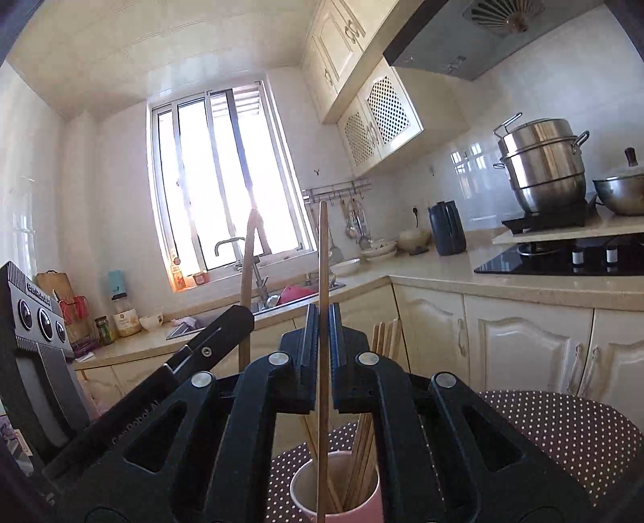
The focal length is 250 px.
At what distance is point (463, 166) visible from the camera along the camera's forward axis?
1068mm

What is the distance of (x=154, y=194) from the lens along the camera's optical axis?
4.110ft

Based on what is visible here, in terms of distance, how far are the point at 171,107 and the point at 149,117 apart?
0.601 ft

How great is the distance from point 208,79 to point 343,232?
1.474 meters

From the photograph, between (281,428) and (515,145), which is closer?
(515,145)

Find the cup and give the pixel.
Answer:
[298,488]

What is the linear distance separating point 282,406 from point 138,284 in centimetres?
153.9

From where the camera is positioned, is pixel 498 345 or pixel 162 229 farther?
pixel 162 229

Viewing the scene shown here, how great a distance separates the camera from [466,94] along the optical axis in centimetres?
85.2

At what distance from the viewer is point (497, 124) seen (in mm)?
776

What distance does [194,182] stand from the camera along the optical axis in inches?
55.11

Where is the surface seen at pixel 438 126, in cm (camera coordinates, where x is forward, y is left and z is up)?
(87.6, -48.8, 51.4)

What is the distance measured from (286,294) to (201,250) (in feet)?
2.191

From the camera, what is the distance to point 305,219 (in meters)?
1.485

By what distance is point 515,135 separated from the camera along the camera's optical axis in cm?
46.5

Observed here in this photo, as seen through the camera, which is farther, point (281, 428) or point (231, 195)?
point (231, 195)

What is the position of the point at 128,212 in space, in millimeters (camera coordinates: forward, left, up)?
(1158, 1184, 222)

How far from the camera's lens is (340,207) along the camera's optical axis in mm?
1523
